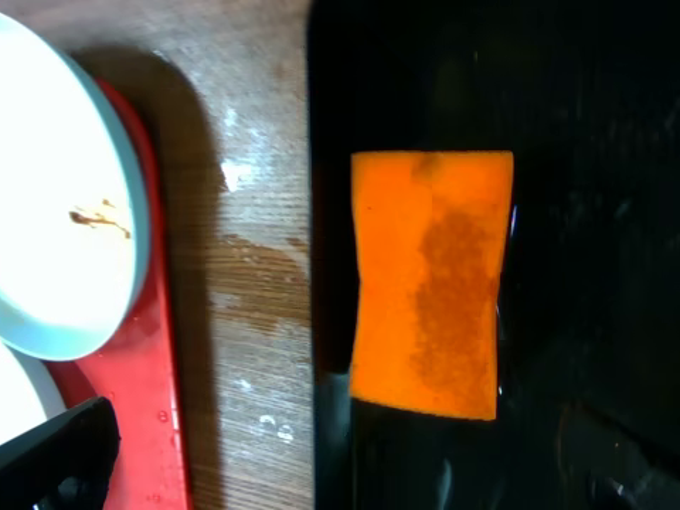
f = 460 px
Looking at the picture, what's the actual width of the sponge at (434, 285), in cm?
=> about 4.8 centimeters
